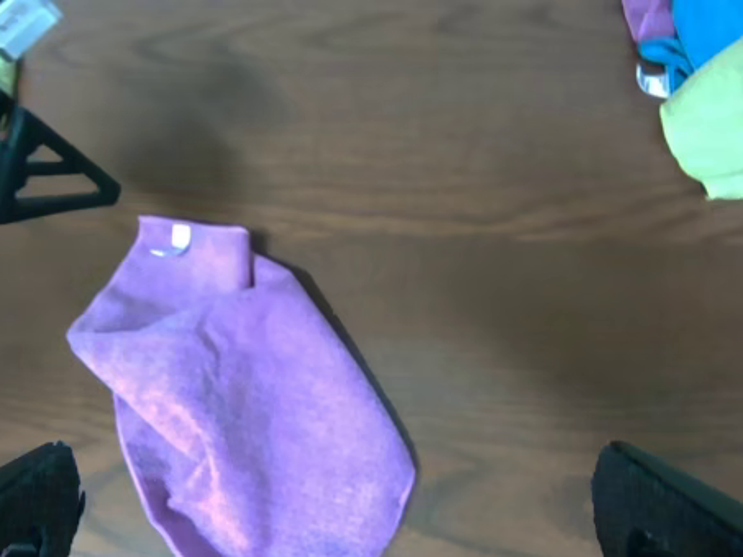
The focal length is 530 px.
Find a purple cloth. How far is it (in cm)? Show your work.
Location: (264, 451)
Endpoints: (133, 479), (337, 338)
Span in the image = √((337 − 133)² + (479 − 338)²) = 248 px
Real span ≈ 16.8 cm
Distance = focal length × real span / span in the image = 530 × 16.8 / 248 = 35.9 cm
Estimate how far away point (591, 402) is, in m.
0.36
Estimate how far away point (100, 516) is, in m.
0.37
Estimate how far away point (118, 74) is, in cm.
56.9
